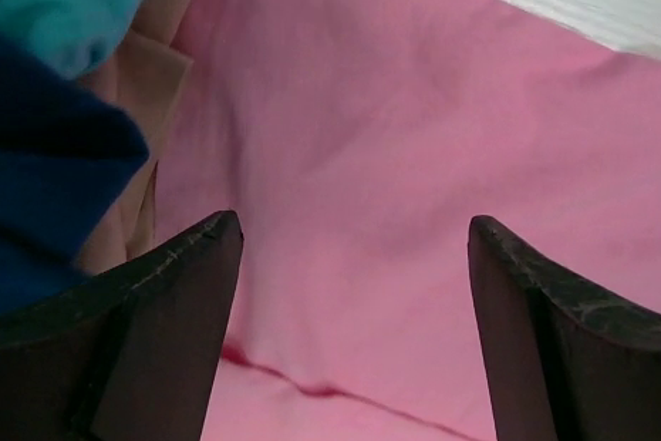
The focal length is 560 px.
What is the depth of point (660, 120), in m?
0.235
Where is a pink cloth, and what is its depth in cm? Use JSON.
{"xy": [371, 103], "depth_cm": 22.7}
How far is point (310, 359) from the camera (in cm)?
26.4
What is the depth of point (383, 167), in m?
0.236
